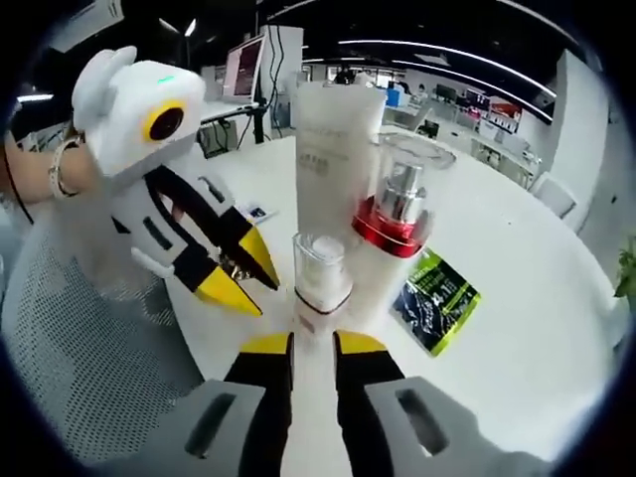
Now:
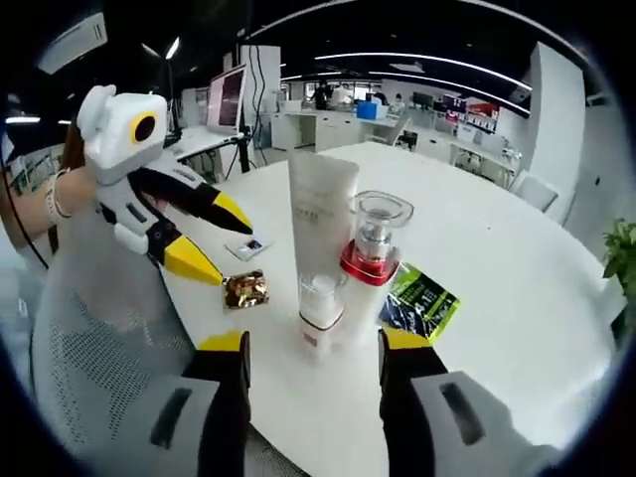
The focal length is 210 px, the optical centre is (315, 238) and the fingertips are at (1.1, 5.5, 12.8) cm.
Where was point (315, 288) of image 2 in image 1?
[316, 252]
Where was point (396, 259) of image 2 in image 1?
[427, 228]
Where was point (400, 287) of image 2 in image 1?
[419, 273]
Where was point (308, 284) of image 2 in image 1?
[307, 248]
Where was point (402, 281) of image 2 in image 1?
[421, 267]
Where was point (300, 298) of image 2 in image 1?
[297, 269]
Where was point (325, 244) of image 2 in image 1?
[334, 198]
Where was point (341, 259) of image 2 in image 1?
[354, 218]
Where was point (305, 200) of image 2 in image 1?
[313, 143]
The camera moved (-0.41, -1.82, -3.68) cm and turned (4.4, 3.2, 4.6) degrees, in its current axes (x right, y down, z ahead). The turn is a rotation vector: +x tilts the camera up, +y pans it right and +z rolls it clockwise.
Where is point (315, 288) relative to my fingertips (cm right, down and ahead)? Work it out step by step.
Match in image 1: (316, 252)
Lens distortion: small
With the camera's turn undone = (316, 252) rotated by (-4.4, -3.2, -4.6) degrees = (306, 269)
Shift in y = 269 - 288 = -19 px
Pixels from centre = 269 - 238 = 31 px
Depth = (focal length * move down - pixels from centre * move ahead) / shift = (210 * (-1.82) - 31 * (-3.68)) / (-19) = (-382.2 - (-114.08)) / (-19) = -268.12 / (-19) = 14.1 cm
Right of the camera = (x - centre x) * depth / focal length = (315 - 315) * 14.1 / 210 = 0.0 cm
Down from the camera = (y - centre y) * depth / focal length = (288 - 238) * 14.1 / 210 = 3.4 cm
From the fingertips = (right, down, depth) - fingertips = (0.0, 3.4, 14.1) - (1.1, 5.5, 12.8) = (-1.1, -2.1, 1.3) cm
Between the fingers? no
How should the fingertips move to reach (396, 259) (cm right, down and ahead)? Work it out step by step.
Match in image 1: (427, 228)
Lens distortion: too large to triangulate
Depth ~ 14.0 cm
Right of the camera ~ 5.7 cm
Down from the camera ~ 1.5 cm
From the fingertips = (right, down, depth) - fingertips = (5.7, 1.5, 14.0) - (1.1, 5.5, 12.8) = (4.6, -4.0, 1.2) cm
Between the fingers? no
